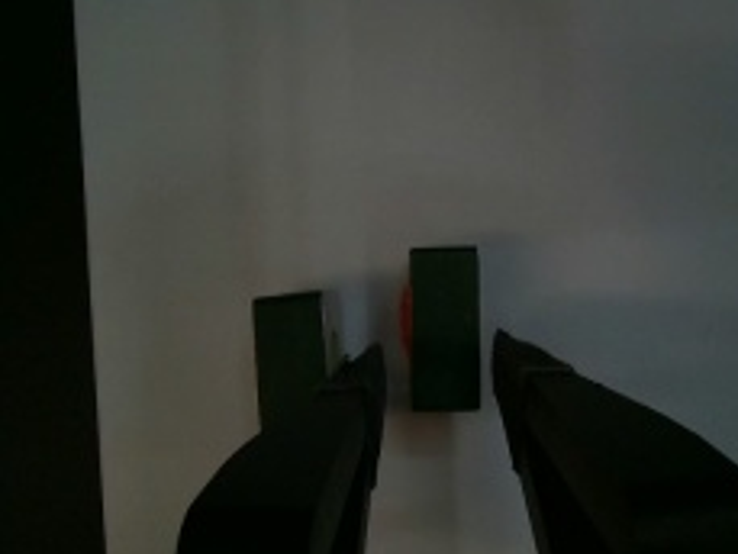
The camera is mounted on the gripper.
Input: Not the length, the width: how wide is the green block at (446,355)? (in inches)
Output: 0.8 inches
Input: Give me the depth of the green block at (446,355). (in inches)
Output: 6.2 inches
